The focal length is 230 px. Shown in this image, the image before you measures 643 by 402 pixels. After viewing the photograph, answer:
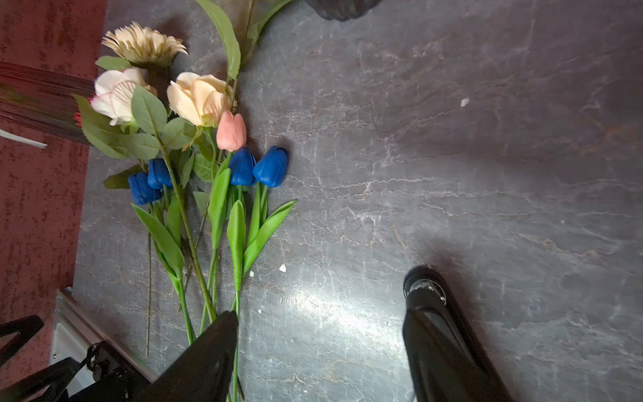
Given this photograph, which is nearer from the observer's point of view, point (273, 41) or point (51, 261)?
point (273, 41)

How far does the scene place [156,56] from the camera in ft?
1.07

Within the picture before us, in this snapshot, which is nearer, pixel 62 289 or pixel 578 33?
pixel 578 33

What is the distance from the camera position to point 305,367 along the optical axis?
255mm

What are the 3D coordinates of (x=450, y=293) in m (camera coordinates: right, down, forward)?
(0.116, 0.079, 0.195)

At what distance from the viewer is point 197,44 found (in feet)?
1.11

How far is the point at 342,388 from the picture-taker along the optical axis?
0.24m

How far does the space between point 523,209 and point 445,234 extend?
0.190 feet

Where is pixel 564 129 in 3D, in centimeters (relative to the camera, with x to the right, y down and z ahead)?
(18.5, -4.7, 16.9)

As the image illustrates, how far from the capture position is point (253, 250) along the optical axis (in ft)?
0.89

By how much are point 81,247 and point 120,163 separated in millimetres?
215

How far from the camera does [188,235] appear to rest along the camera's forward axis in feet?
1.01

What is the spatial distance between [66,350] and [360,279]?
687 mm

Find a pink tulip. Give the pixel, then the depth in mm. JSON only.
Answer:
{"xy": [231, 131], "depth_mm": 268}

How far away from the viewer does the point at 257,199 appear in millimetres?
269

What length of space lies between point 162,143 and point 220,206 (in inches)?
5.40

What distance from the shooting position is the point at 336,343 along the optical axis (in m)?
0.24

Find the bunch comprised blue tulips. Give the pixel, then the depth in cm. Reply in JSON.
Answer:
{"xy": [272, 166], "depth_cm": 24.5}

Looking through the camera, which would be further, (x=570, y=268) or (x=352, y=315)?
(x=352, y=315)
